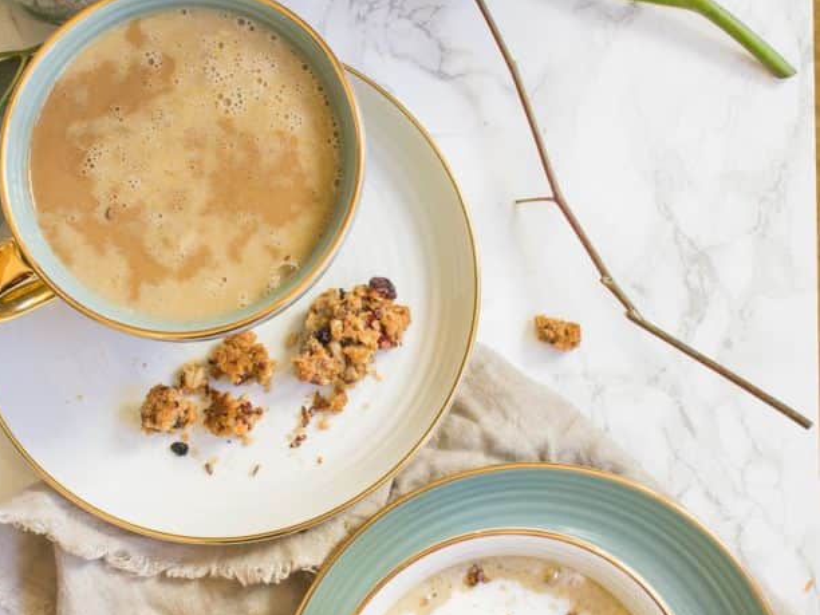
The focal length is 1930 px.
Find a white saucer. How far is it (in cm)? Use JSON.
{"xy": [257, 477], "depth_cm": 57.4}
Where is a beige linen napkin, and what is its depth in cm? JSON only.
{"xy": [212, 592], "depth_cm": 58.1}
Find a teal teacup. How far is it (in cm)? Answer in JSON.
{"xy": [27, 243], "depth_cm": 52.9}
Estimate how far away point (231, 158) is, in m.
0.545
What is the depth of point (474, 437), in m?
0.580
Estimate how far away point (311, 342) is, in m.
0.573
